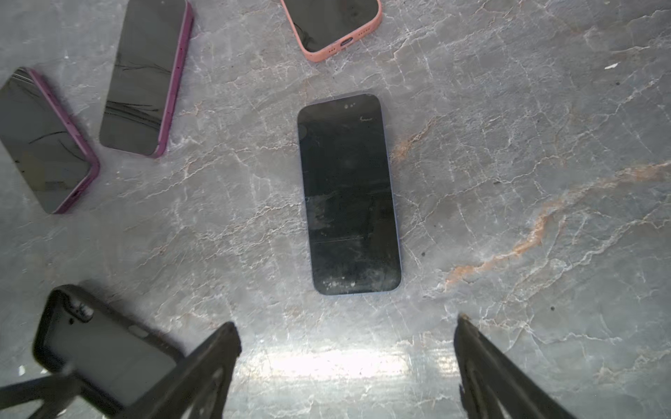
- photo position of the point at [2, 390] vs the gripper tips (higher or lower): Lower.
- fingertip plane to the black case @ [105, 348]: 8.1 centimeters.
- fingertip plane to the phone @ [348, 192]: 10.9 centimeters.
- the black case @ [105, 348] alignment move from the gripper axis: Left by 22.2 centimeters; down by 12.8 centimeters.
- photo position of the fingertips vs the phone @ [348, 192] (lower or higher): Lower.
